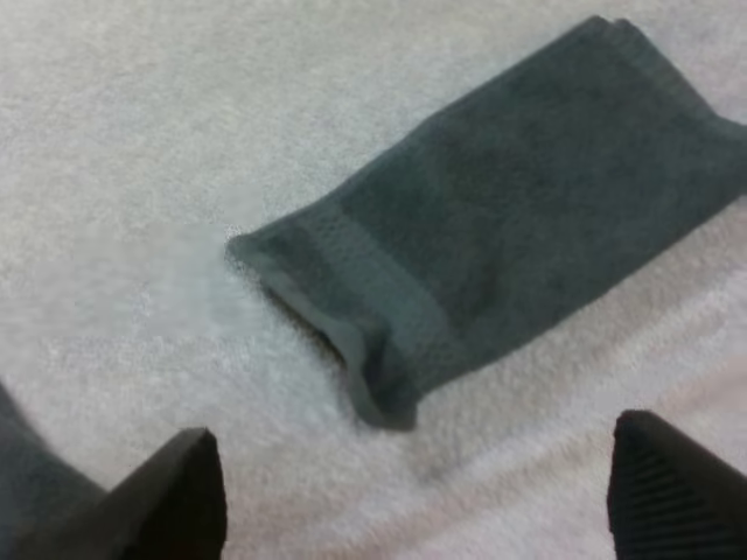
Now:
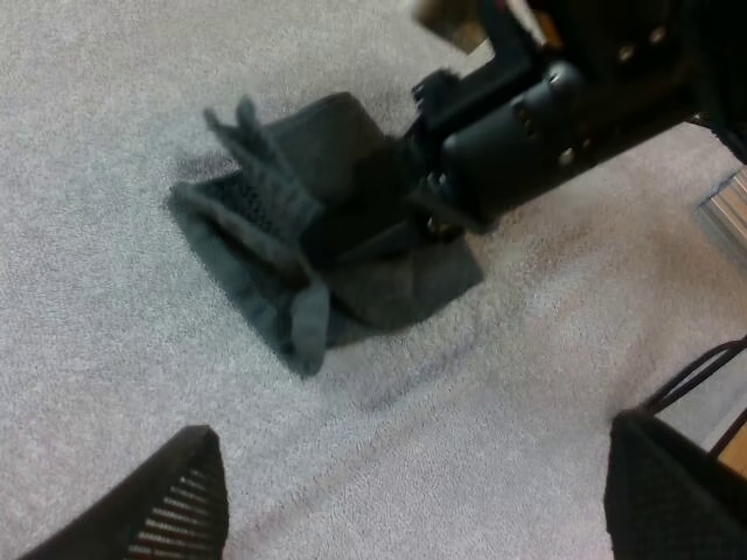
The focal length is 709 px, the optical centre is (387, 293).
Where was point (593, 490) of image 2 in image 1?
out of view
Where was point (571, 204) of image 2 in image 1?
out of view
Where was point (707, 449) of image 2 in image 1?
out of view
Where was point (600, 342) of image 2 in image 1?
out of view
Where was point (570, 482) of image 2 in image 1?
out of view
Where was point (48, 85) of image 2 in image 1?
[359, 31]
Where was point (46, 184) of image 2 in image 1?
[353, 125]
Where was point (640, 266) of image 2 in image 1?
out of view
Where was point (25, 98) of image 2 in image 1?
[338, 43]
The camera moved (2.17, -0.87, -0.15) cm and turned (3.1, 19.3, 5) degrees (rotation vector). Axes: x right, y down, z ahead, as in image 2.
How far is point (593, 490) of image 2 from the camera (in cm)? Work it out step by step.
Same point in image 1: out of view, so can't triangulate
Estimated depth ≈ 42.3 cm
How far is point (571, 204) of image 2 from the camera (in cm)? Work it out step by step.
Same point in image 1: out of view, so can't triangulate
Estimated depth ≈ 51.3 cm
